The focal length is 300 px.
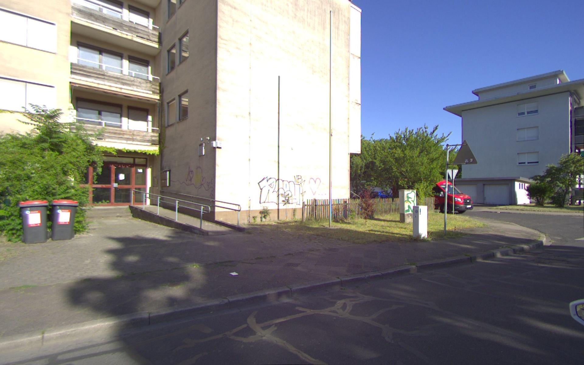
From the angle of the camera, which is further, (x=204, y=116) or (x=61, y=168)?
(x=204, y=116)

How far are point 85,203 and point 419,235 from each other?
1026 centimetres

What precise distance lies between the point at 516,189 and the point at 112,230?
36651 mm

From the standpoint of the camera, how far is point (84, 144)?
10.7 metres

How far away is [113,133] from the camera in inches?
605

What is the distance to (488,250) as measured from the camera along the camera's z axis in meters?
7.75

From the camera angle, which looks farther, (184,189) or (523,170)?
(523,170)

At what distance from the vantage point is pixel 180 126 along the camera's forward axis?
47.1 feet

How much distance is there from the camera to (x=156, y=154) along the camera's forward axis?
16954mm

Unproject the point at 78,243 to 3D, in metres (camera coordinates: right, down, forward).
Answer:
(-5.55, 1.45, 7.72)

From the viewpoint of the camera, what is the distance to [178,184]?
569 inches

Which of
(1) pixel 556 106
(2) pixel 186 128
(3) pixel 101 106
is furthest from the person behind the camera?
(1) pixel 556 106

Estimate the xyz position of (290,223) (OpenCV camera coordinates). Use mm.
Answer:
(-129, 1444, 11648)

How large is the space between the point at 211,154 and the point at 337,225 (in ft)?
18.5

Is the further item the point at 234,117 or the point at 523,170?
the point at 523,170

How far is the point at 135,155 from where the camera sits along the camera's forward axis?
17.2 meters

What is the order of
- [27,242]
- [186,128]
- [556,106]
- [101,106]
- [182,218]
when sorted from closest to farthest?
[27,242] < [182,218] < [186,128] < [101,106] < [556,106]

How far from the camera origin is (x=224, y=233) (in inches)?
374

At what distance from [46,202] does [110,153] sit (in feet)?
29.2

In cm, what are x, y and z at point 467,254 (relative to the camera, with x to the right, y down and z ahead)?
(421, 162, 728)

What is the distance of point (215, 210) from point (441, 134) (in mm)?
14552

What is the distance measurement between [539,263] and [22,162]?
13.3 m

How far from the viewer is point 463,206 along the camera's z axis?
20387 millimetres
